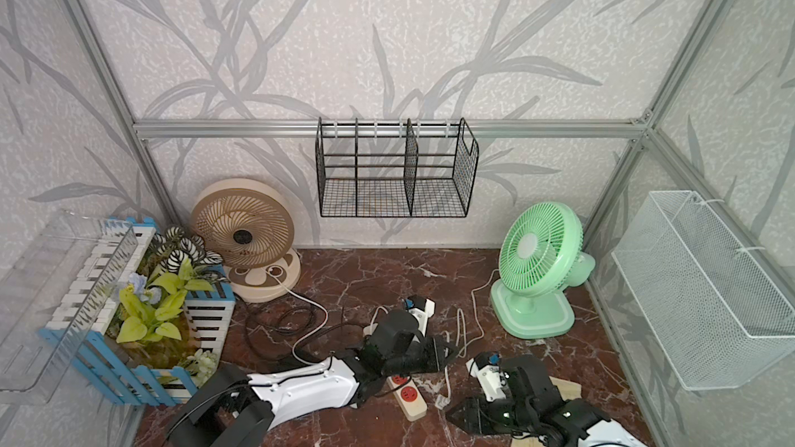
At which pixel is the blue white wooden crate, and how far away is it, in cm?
(138, 321), 75.6 cm
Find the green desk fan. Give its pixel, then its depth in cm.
(544, 254), 85.7 cm
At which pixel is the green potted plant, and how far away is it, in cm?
(160, 330), 75.1 cm
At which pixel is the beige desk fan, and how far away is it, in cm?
(246, 226), 93.8 cm
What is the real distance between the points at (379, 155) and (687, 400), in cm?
88.2
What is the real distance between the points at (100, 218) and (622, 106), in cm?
118.8
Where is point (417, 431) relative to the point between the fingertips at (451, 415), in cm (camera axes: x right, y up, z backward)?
-5.8, -5.5, -6.9
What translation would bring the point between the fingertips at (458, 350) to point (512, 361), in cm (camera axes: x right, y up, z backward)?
6.2, 0.4, 12.7
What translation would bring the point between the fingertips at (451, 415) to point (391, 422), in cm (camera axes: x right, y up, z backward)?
-11.3, -4.2, -8.5
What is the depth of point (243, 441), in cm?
45.5
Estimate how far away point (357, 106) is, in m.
0.94
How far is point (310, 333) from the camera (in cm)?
103.9
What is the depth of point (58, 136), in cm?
76.0
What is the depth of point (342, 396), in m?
0.61
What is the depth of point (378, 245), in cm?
127.5
